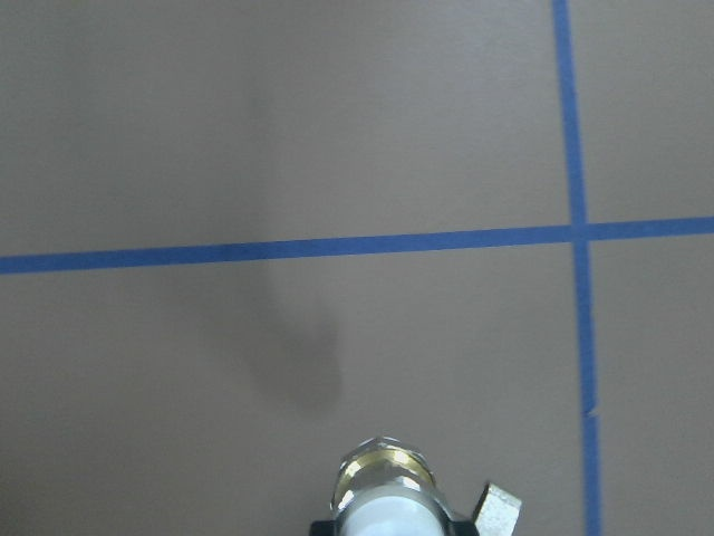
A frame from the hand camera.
> What's the camera's distance to pixel (360, 58)?
~298 mm
> From the camera, how far is pixel (79, 275)?
~288 mm
> Need depth of pixel (395, 328) from the camera.
~294 mm
> Compute the depth of pixel (234, 83) in camera coordinates.
~295 mm
> How much distance lies between pixel (360, 58) and pixel (148, 150), point to point?
~131 mm
